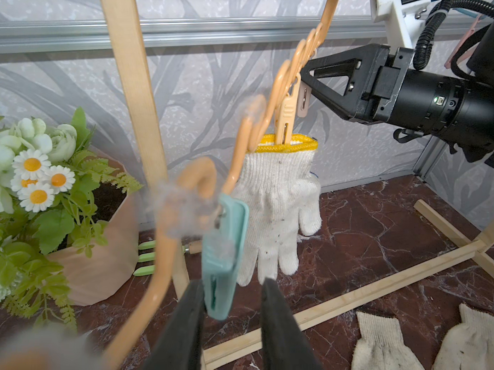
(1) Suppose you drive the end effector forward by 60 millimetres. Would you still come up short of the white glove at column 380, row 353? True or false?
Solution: True.
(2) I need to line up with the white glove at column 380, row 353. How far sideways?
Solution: 234 millimetres to the right.
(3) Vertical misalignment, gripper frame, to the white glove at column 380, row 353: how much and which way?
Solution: 339 millimetres down.
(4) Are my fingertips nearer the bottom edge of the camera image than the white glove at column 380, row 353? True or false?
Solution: False.
